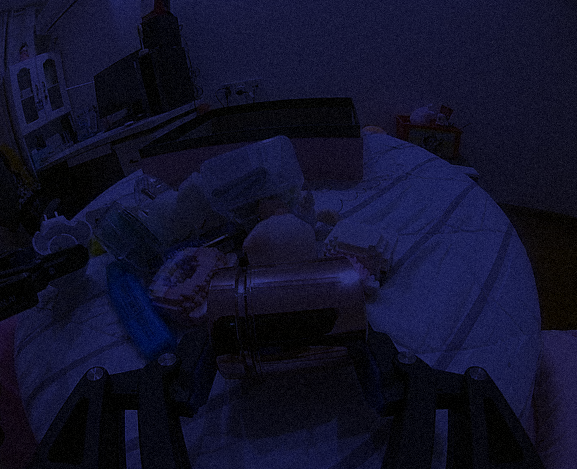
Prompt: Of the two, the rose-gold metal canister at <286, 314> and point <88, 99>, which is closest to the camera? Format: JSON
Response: {"result": "rose-gold metal canister at <286, 314>"}

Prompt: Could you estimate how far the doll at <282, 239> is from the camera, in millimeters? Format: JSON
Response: {"result_mm": 131}

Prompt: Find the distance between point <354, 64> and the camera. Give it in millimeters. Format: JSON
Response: {"result_mm": 1088}

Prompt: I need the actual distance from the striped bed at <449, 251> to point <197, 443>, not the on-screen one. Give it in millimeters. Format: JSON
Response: {"result_mm": 185}

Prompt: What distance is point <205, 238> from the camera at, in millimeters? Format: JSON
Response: {"result_mm": 182}

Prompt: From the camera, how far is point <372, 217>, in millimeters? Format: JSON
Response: {"result_mm": 196}

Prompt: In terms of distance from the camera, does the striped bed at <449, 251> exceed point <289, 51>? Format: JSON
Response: {"result": false}

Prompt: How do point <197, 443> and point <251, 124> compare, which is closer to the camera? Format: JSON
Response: {"result": "point <197, 443>"}

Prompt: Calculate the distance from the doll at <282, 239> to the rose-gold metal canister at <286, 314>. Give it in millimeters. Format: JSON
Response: {"result_mm": 55}

